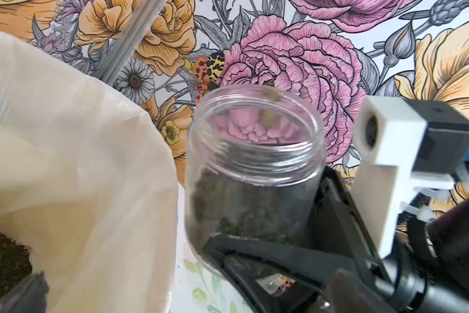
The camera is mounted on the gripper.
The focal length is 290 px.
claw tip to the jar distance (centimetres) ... 7
